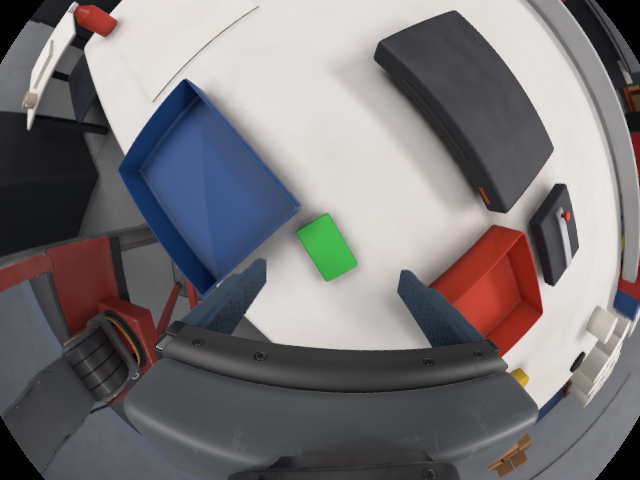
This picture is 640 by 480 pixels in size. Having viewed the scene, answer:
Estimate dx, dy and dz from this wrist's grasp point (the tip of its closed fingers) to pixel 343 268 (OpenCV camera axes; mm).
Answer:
(21, 7, 113)

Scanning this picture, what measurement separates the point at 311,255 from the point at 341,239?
49 mm

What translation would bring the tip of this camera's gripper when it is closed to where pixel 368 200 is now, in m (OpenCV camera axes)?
(0.058, -0.093, 0.109)

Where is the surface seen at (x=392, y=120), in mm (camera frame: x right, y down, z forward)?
(109, -180, 286)

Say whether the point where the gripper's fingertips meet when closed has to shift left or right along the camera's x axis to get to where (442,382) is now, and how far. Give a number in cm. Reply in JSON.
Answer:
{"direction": "right", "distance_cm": 2.7}

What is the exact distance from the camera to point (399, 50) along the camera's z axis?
0.196 meters

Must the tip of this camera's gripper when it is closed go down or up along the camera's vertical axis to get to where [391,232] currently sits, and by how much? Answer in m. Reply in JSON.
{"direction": "up", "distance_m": 0.046}

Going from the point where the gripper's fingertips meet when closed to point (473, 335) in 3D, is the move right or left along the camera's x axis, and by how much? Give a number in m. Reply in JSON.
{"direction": "right", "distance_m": 0.070}

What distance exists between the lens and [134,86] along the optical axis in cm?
27.4

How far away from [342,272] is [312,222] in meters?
0.085

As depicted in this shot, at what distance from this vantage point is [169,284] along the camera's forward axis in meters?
1.232

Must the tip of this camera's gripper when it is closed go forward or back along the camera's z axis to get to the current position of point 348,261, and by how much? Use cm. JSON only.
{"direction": "forward", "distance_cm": 11.0}

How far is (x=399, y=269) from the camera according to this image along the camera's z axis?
334 mm

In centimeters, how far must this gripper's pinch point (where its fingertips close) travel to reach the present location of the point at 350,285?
14.7

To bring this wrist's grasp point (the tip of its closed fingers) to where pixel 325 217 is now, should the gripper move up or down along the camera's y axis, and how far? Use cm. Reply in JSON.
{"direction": "up", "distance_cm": 6.6}

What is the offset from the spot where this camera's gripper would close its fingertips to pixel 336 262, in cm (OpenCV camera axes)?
(1.1, -0.2, 11.1)

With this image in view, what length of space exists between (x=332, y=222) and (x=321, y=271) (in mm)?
74

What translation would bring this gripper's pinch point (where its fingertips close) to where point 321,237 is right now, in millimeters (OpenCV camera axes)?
(-11, -38, 105)

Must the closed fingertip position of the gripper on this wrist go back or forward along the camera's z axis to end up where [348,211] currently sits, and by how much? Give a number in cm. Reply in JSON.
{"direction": "forward", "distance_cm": 11.3}

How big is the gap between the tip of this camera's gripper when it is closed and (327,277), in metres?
0.119
